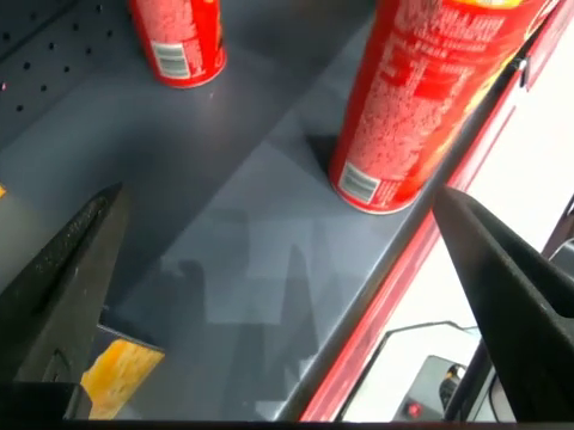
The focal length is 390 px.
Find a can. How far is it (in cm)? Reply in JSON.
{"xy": [177, 24], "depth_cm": 26.3}
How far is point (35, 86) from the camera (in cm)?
30.1
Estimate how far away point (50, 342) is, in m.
0.076
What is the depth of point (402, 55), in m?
0.158
